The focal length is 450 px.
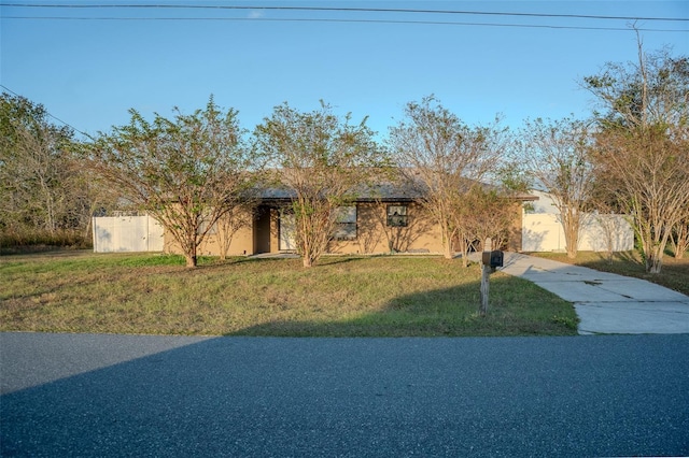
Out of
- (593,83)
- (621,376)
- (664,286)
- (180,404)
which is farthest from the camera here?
(593,83)

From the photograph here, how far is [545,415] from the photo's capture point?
351 cm

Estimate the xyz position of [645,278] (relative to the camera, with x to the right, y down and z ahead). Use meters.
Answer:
(7.60, 1.26, 11.39)

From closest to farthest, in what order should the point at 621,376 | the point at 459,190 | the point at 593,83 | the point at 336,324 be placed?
the point at 621,376 < the point at 336,324 < the point at 459,190 < the point at 593,83

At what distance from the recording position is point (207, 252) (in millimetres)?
18391

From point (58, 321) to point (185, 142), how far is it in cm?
687

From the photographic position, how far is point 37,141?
2745 centimetres

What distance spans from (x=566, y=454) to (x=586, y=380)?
165cm

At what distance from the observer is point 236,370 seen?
4609mm

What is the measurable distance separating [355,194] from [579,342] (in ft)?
28.1

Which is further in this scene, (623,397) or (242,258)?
(242,258)

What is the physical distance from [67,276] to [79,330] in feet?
21.1

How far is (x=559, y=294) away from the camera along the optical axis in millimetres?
9570

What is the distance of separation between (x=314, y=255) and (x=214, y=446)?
35.6 ft

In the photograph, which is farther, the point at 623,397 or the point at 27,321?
the point at 27,321

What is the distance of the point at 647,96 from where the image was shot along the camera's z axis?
1845cm

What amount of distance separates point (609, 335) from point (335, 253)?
12.9 meters

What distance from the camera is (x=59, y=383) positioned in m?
4.24

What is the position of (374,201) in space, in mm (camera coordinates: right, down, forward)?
(1195, -1108, 18203)

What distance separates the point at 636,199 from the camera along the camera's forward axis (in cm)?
1282

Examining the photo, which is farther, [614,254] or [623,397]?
[614,254]

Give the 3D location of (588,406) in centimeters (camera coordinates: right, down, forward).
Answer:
(199, 145, 368)

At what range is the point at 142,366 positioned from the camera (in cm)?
476
